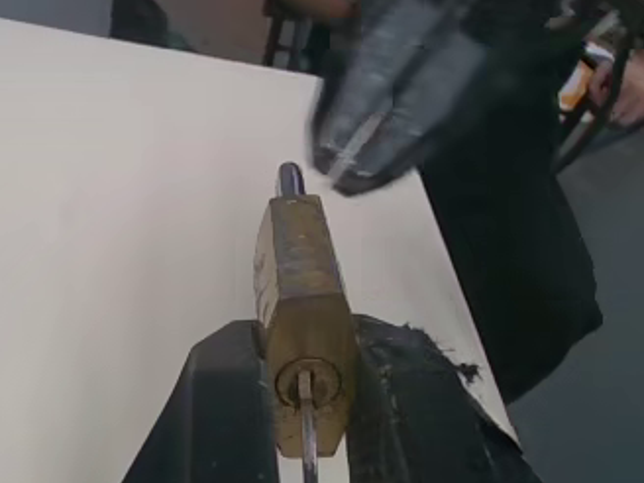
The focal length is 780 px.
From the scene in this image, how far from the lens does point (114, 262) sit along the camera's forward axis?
1.134 ft

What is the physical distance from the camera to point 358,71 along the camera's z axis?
129mm

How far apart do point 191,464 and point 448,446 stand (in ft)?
0.08

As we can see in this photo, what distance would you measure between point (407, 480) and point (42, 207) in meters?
0.34

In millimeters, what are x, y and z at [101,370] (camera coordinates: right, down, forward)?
(-85, 49, 288)

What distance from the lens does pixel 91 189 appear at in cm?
39.5

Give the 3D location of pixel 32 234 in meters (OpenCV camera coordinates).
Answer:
(-0.135, -0.003, 0.350)

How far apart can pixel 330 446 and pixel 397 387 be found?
0.060 ft

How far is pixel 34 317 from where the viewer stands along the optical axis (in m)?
0.30

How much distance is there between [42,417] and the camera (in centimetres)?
26.2

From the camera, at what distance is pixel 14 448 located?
9.78 inches

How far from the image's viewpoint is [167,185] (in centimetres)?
41.3

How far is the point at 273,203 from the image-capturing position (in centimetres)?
11.1

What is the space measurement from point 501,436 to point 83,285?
281 millimetres

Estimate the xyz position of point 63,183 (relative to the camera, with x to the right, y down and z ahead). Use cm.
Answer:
(-13.5, -3.0, 39.5)

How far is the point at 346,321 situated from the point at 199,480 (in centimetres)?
2.8

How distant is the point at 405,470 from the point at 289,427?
2.6cm

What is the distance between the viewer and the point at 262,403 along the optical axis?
0.255 feet
